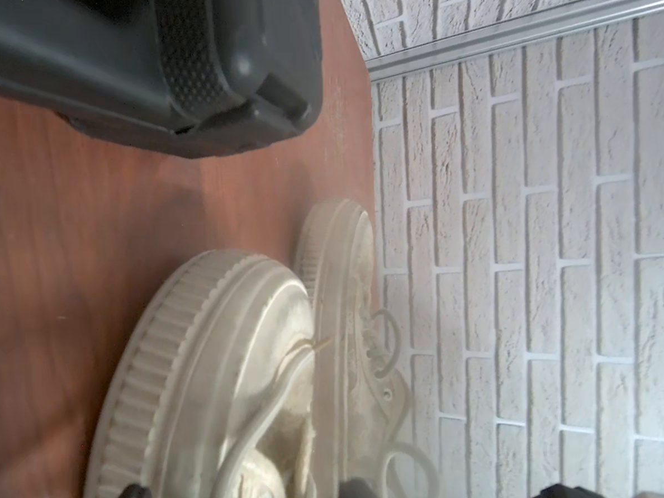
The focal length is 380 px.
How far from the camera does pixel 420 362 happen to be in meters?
0.759

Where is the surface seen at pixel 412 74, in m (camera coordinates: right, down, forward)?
(0.137, -0.296, 0.767)

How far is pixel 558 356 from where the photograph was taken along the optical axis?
70.9 cm

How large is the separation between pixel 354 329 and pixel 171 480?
18.8 centimetres

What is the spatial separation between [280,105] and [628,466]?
0.823 m

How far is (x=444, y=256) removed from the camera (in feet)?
2.463

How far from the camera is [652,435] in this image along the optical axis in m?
0.679

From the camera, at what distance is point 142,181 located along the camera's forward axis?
134mm

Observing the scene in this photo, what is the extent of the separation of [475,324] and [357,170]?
0.360 meters

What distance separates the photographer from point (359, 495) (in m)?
0.084

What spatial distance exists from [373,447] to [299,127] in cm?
20.7

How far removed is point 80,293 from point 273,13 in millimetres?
92

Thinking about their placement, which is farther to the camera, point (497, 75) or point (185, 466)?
point (497, 75)

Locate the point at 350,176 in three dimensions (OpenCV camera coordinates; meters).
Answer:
(0.019, -0.087, 0.521)

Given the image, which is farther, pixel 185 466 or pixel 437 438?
pixel 437 438

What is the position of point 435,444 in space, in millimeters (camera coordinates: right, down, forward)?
(190, 351, 752)

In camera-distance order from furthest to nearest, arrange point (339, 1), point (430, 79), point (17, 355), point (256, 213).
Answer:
point (430, 79), point (339, 1), point (256, 213), point (17, 355)

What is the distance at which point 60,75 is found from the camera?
0.199 feet

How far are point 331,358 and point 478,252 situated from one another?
54.2 cm

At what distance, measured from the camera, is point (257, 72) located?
9.2 cm

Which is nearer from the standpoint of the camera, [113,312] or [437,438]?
[113,312]

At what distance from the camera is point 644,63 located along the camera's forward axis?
69.4 cm

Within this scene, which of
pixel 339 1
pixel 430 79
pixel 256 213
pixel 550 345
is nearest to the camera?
pixel 256 213
